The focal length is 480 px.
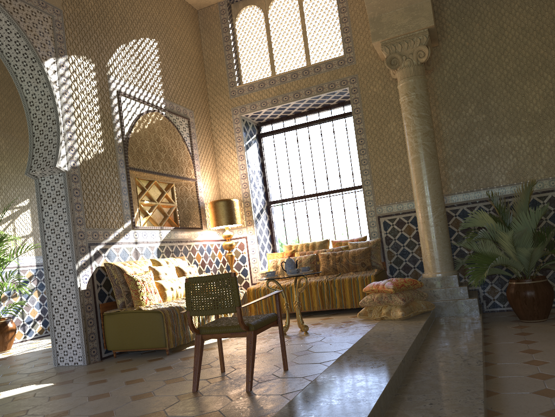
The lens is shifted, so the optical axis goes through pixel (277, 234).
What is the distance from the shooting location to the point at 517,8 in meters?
9.66

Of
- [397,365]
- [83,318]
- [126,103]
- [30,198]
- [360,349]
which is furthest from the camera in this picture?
[30,198]

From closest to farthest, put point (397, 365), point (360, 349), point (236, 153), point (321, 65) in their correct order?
1. point (397, 365)
2. point (360, 349)
3. point (321, 65)
4. point (236, 153)

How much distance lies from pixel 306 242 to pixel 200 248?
2475 millimetres

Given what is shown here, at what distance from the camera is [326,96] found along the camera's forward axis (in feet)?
37.7

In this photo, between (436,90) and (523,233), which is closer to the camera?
(523,233)

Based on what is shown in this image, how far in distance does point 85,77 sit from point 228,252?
4.82 m

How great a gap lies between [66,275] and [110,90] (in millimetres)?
3588

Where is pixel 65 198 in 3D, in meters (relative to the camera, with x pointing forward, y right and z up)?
(7.69, -3.39, 0.59)

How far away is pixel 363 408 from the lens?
389 centimetres

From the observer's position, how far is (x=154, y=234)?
31.5ft

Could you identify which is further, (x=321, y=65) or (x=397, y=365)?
(x=321, y=65)

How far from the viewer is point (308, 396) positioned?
4.40 metres

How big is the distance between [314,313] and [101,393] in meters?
5.79

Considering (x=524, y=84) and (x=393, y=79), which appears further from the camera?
(x=393, y=79)

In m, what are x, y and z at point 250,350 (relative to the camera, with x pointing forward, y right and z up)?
(4.97, -0.28, -1.19)

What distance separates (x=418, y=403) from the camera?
439cm

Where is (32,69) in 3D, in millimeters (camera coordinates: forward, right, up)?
(7663, -3907, 2648)

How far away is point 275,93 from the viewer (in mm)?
11720

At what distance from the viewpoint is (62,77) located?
26.0 ft

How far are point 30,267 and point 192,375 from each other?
8854 mm

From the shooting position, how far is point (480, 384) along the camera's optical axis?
4.71 m

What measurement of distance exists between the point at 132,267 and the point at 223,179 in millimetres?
4628
